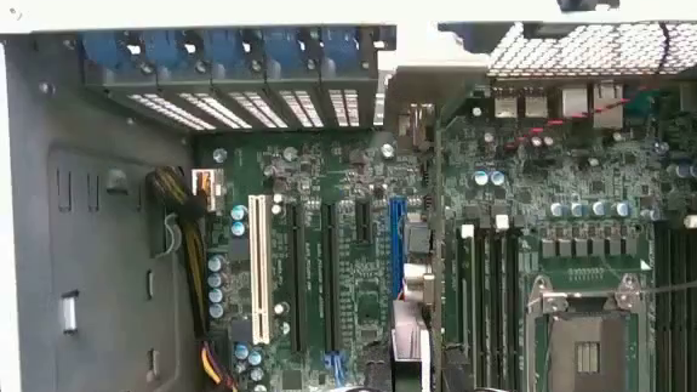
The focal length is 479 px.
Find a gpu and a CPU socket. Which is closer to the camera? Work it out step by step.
Gpu: at (410, 349), depth ≈ 14.0 cm
CPU socket: at (588, 340), depth ≈ 29.3 cm
Depths: 14.0 < 29.3
Closer to the camera: gpu
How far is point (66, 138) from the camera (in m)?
0.17
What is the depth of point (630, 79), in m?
0.26
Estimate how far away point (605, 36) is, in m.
0.19
